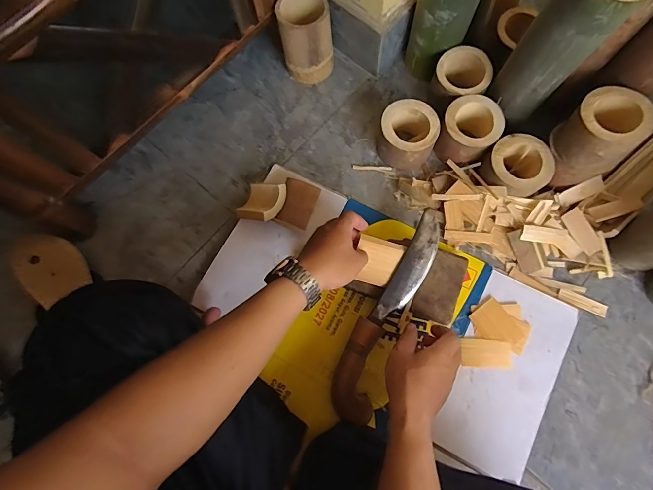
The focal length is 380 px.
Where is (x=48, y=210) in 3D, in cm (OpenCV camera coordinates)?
(-39.7, -5.0, 53.7)

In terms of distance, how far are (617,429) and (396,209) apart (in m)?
0.45

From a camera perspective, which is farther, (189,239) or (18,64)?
(189,239)

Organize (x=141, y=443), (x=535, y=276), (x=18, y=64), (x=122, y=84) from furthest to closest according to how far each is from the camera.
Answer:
(x=535, y=276) → (x=122, y=84) → (x=18, y=64) → (x=141, y=443)

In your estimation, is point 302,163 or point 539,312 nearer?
point 539,312

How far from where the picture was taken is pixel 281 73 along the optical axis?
2.330 ft

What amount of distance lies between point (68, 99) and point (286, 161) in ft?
1.05

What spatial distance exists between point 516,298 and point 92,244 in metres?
0.69

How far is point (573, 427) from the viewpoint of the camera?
0.54m

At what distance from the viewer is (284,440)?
1.550ft

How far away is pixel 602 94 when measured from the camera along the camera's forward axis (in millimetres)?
522

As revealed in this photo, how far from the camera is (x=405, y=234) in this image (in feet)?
2.00

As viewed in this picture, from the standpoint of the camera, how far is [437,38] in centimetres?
60.2

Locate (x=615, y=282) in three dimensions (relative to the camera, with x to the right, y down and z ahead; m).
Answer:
(0.451, 0.059, 0.583)

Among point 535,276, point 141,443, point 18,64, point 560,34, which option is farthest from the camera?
point 535,276

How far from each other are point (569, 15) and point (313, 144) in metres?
0.39

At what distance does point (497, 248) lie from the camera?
23.55 inches

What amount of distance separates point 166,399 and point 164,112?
1.475ft

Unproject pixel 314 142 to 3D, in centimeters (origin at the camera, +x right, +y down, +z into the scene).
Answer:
(-2.2, -18.3, 67.2)

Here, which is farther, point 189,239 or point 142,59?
point 189,239

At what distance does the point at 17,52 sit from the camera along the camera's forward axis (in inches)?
15.28

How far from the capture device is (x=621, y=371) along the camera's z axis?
1.819ft

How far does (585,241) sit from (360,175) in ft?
1.21
